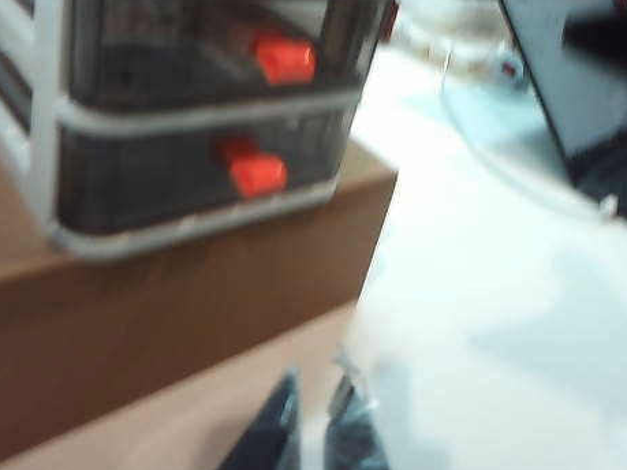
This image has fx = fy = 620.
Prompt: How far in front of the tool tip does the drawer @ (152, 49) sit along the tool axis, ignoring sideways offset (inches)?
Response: ~5.6 inches

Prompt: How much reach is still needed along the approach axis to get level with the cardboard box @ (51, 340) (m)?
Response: ~0.103 meters

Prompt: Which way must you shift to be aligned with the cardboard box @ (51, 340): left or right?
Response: Left

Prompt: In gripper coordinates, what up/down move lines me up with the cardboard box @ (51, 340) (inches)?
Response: Down 3.7 inches

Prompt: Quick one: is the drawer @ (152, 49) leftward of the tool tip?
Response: Yep

